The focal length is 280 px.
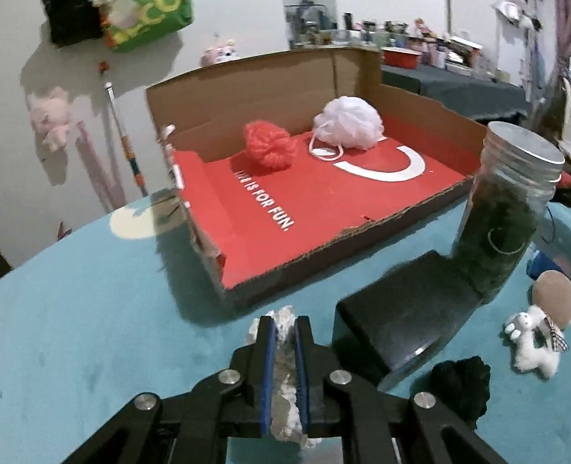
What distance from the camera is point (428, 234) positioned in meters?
0.233

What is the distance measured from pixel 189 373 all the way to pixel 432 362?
16.1 centimetres

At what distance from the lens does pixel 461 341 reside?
0.151 meters

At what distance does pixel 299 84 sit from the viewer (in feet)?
1.219

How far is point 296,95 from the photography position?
37.9cm

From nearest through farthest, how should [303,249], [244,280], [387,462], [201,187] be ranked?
[387,462], [244,280], [303,249], [201,187]

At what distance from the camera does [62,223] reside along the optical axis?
1.010m

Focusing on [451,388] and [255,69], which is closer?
[451,388]

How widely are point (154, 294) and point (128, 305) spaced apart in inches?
1.07

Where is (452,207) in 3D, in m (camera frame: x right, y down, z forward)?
(0.181, -0.030, 0.259)

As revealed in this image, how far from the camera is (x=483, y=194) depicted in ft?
0.451

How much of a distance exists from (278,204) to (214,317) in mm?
136

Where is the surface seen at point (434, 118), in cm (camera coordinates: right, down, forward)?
(21.3, -16.8, 33.2)

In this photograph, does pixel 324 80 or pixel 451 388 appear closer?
pixel 451 388

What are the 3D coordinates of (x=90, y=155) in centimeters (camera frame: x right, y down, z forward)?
(-84.0, -35.3, 94.0)

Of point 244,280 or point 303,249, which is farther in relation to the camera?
point 303,249

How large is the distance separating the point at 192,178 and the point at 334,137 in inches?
7.65

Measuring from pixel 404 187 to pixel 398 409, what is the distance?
264 mm

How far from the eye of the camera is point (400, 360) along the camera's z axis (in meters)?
0.091

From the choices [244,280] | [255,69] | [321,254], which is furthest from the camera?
[255,69]

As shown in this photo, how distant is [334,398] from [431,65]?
1.566m

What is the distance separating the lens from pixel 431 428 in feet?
0.158

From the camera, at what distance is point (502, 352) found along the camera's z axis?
13.6 cm
